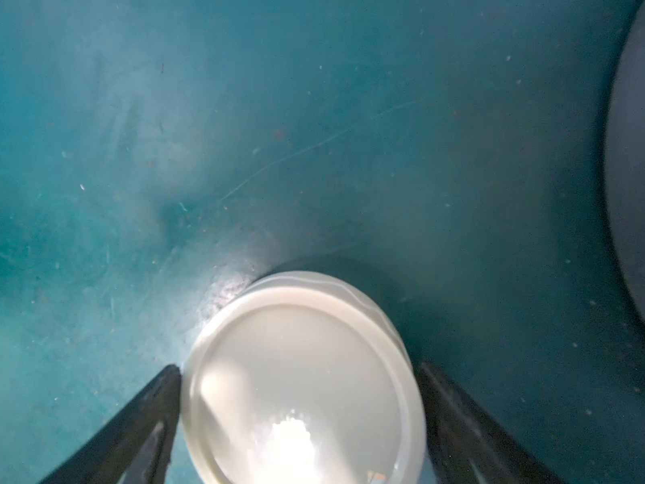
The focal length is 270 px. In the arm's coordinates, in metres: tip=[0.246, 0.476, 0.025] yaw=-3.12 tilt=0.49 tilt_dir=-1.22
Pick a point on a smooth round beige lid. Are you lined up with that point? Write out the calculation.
Smooth round beige lid: pixel (302, 404)
Where the gripper would land: (295, 381)
Offset right in the image ≈ 0.004 m
Offset up in the image ≈ 0.000 m
Image right, in the arm's axes = (cos(yaw), sin(yaw)) = (cos(-3.12), sin(-3.12)) = (-1.000, -0.022)
Image up, in the arm's axes = (-sin(yaw), cos(yaw)) = (0.022, -1.000)
Move = offset right × image right + offset up × image up = 0.004 × (-1.000, -0.022) + 0.000 × (0.022, -1.000) = (-0.004, 0.000) m
Goal = tip + move = (0.246, 0.476) + (-0.004, 0.000) = (0.242, 0.476) m
Distance to move = √((-0.004)² + 0.000²) = 0.004 m
Lined up (within 0.02 m)? 0.004 < 0.02, so yes
